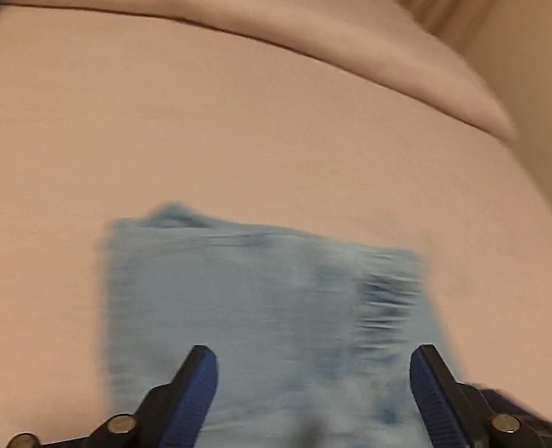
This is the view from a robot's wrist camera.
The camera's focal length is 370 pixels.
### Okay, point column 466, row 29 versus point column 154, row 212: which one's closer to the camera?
Point column 154, row 212 is nearer the lens.

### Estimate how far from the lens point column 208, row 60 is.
The depth is 496 mm.

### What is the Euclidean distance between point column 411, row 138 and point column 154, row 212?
Straight line: 465 mm.

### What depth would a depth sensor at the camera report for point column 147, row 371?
196 mm, roughly.

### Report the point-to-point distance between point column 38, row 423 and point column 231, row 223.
Around 195 mm, point to point.

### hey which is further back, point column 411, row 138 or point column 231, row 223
Point column 411, row 138, it's more distant.

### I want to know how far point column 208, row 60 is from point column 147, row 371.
About 438 mm.

